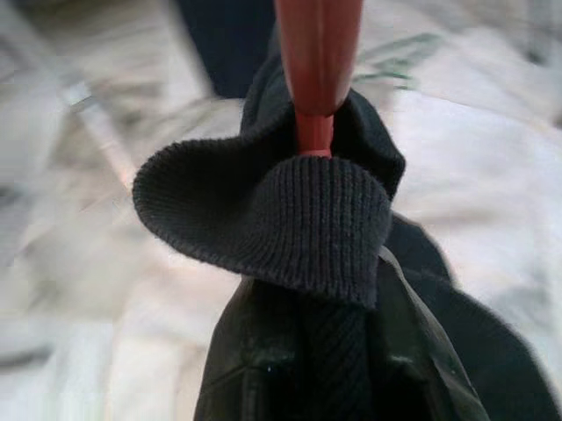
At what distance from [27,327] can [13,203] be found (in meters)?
0.345

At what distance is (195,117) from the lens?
101.7 cm

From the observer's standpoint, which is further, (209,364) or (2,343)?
(2,343)

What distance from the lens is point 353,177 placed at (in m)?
0.063

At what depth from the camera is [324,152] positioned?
0.077 m

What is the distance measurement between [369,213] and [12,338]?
990 millimetres

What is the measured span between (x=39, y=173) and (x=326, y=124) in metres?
1.129

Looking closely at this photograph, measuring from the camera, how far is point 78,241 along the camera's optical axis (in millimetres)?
862

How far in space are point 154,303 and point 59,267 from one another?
0.867ft

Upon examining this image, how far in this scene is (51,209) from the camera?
91.1 cm

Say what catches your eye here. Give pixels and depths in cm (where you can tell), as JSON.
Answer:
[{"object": "ribbed collar", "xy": [290, 215], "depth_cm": 6.2}, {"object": "red hanger", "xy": [319, 66]}]

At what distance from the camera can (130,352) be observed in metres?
0.740

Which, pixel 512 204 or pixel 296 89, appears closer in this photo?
pixel 296 89

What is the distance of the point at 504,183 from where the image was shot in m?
0.850

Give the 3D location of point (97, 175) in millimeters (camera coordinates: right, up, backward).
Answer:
(-496, 91, -945)

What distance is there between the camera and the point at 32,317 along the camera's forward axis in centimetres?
79.8

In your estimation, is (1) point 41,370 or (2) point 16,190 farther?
(2) point 16,190

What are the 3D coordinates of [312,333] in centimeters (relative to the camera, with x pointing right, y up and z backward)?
(0.5, -2.1, -6.0)
